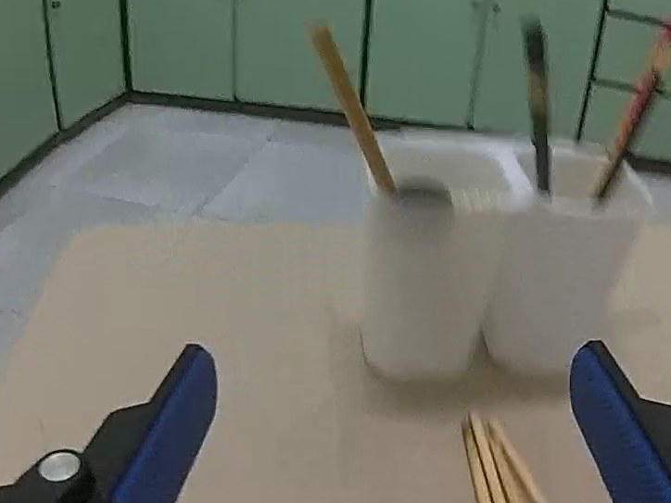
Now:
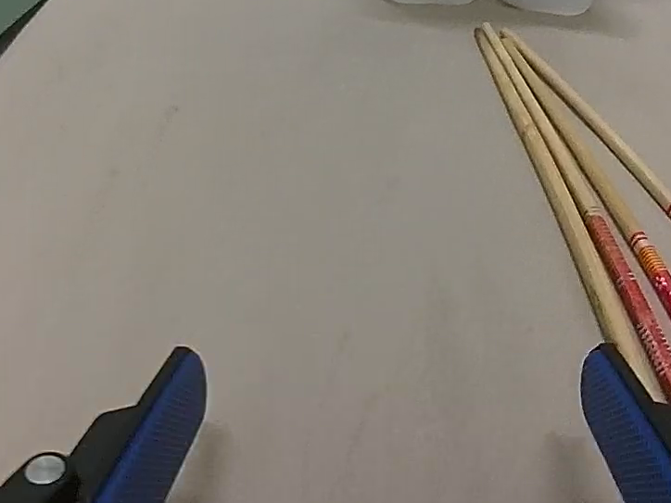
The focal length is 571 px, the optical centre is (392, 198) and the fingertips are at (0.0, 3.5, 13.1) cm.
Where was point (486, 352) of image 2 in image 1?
out of view
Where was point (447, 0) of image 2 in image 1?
[435, 372]
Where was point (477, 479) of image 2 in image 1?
out of view
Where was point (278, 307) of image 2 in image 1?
out of view
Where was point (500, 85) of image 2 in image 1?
out of view
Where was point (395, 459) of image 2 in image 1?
out of view
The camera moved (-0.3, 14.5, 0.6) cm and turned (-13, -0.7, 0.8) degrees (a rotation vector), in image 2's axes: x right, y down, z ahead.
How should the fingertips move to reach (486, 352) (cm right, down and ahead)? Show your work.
Match in image 1: out of view, so can't triangulate
Depth by eye ≈ 15.3 cm
Right of the camera ≈ 2.6 cm
Down from the camera ≈ 4.3 cm
From the fingertips = (right, down, depth) − fingertips = (2.6, 4.3, 15.3) − (0.0, 3.5, 13.1) = (2.6, 0.8, 2.2) cm
Between the fingers? no
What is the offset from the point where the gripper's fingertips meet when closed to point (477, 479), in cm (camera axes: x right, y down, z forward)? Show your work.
Match in image 1: out of view, so can't triangulate
Depth by eye ≈ 12.5 cm
Right of the camera ≈ 2.1 cm
Down from the camera ≈ 6.8 cm
From the fingertips = (right, down, depth) − fingertips = (2.1, 6.8, 12.5) − (0.0, 3.5, 13.1) = (2.1, 3.3, -0.6) cm
Between the fingers? no
